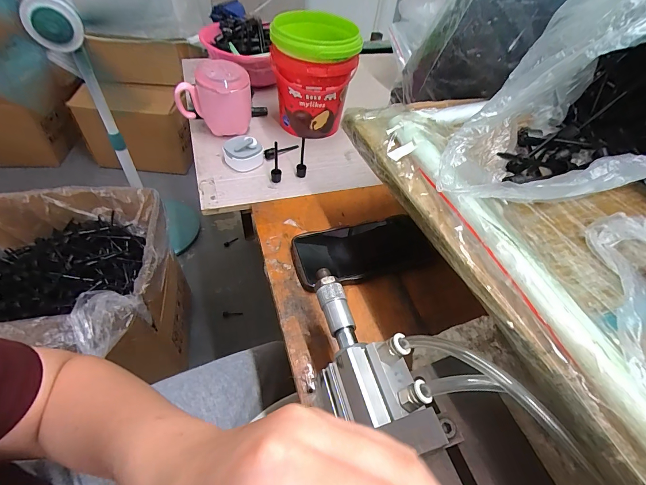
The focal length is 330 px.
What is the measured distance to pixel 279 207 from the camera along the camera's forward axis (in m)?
0.445

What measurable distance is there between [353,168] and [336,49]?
167 mm

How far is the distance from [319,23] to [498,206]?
43.9cm

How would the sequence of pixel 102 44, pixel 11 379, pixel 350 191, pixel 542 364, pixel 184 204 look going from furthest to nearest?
pixel 184 204, pixel 102 44, pixel 350 191, pixel 11 379, pixel 542 364

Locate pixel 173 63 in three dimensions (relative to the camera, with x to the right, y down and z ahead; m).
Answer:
(-0.394, -0.471, 0.867)

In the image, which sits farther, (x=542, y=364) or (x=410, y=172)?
(x=410, y=172)

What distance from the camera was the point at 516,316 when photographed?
201mm

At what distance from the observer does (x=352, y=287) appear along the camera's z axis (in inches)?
14.69

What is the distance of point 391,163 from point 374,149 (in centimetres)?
2.6

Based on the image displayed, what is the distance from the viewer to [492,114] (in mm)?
218

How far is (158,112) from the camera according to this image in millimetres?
1350

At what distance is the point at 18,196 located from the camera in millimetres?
777

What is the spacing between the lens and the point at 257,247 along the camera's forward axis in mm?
1329

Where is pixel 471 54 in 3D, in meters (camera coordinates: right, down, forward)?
(0.175, -0.221, 0.387)

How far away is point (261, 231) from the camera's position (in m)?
0.414

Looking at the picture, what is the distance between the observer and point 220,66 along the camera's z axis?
484 mm

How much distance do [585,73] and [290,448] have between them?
15.60 inches

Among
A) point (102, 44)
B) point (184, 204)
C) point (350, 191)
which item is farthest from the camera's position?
point (184, 204)

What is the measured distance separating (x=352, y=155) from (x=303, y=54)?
0.544 feet

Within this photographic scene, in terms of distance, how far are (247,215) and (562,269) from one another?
1116 millimetres

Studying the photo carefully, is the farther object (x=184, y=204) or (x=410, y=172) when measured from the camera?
(x=184, y=204)

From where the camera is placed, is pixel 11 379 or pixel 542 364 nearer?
pixel 542 364

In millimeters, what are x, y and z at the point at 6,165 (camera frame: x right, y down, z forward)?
(-1442, -350, 1502)
